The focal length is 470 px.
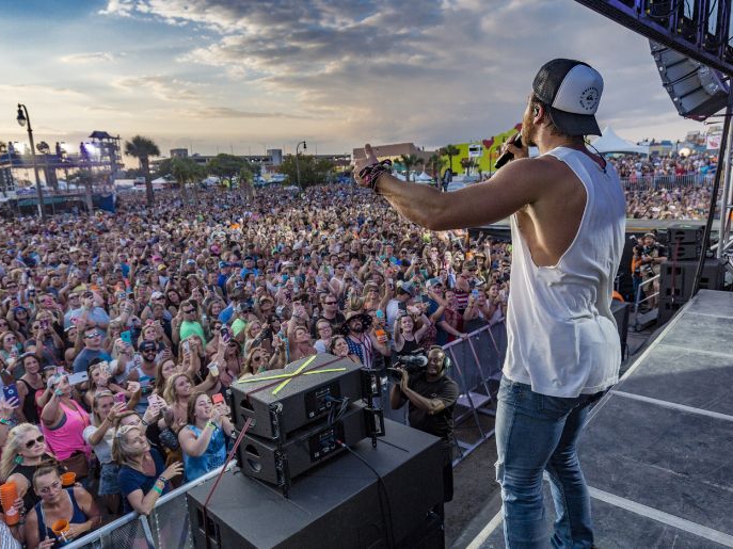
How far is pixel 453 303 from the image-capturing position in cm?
764

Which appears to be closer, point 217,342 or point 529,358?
point 529,358

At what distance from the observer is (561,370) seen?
5.00 feet

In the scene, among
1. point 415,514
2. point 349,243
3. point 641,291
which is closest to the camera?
point 415,514

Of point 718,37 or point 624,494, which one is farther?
point 718,37

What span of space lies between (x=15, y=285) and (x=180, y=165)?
48897 millimetres

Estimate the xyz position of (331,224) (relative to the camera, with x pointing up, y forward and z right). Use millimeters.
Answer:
(2094, 19773, -1490)

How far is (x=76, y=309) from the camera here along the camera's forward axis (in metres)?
7.79

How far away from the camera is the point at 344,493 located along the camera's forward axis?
1.89 meters

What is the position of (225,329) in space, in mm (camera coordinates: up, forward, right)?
(-751, 6365, -1913)

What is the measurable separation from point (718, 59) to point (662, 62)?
108 inches

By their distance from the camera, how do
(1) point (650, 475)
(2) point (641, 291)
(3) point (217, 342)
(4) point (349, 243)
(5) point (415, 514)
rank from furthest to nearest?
(4) point (349, 243), (2) point (641, 291), (3) point (217, 342), (1) point (650, 475), (5) point (415, 514)

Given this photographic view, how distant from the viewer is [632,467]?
2.75 meters

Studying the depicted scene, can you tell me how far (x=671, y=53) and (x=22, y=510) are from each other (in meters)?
10.0

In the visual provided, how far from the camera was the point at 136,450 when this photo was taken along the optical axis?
3.33 metres

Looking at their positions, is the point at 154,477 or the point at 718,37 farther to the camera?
the point at 718,37

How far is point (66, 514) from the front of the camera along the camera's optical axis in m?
3.16

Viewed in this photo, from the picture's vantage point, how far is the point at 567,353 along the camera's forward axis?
5.00ft

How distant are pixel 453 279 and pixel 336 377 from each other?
7997 millimetres

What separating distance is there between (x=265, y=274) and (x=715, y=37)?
8.60m

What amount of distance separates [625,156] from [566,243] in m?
56.3

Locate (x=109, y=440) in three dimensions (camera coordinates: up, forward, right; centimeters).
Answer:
(-140, 391, -216)

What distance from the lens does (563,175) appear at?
143 centimetres
